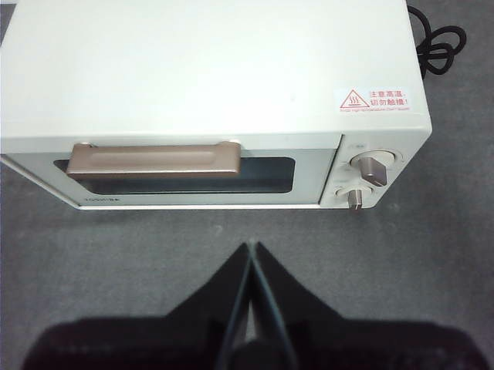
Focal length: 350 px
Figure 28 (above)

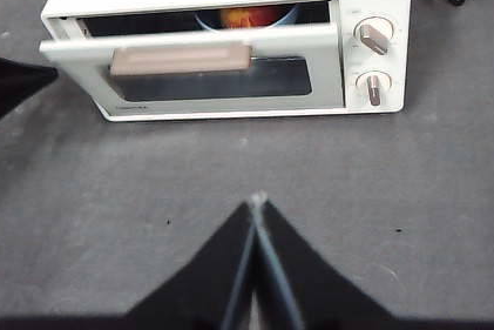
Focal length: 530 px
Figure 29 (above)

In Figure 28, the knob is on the right.
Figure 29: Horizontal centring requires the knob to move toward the left.
